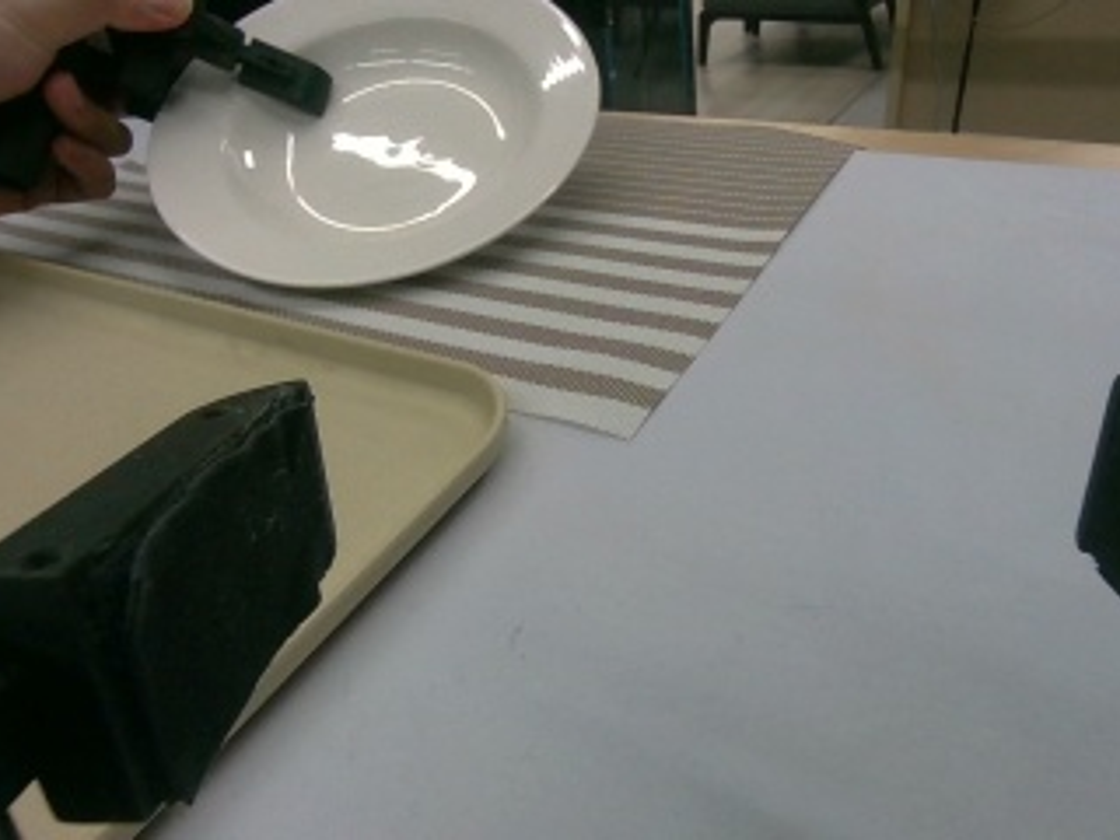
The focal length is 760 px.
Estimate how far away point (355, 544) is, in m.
0.204
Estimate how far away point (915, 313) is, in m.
0.275
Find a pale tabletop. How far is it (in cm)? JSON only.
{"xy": [960, 435], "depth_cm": 22.0}
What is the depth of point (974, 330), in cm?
26.3
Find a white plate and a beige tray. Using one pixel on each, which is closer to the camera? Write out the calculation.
White plate: pixel (372, 141), depth ≈ 37.6 cm
Beige tray: pixel (103, 404), depth ≈ 26.7 cm
Comparison: 26.7 < 37.6
Closer to the camera: beige tray
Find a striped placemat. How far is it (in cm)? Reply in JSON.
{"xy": [645, 264], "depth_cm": 32.5}
